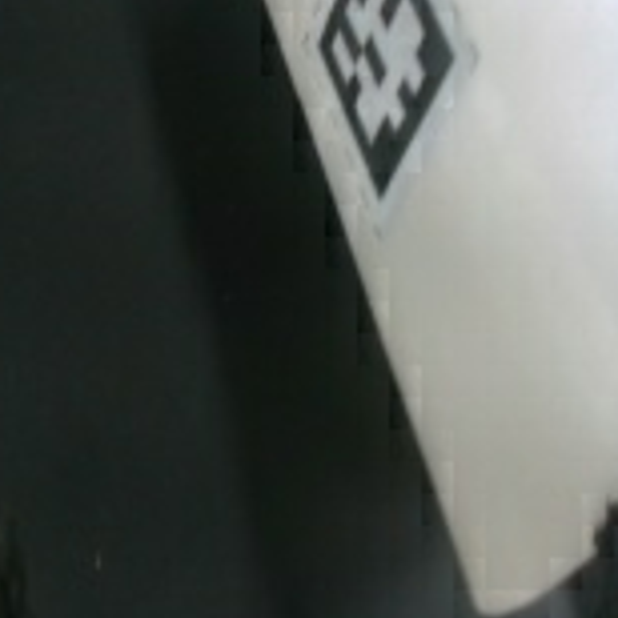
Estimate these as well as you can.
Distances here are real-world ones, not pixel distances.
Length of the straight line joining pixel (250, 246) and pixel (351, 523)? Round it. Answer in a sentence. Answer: I get 5 centimeters.
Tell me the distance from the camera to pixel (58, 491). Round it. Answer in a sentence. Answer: I'd estimate 15 centimeters.
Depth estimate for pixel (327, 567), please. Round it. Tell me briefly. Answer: Around 15 centimeters.
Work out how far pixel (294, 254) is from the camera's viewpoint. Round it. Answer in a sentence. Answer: That's 16 centimeters.
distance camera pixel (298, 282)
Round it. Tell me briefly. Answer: Roughly 16 centimeters.
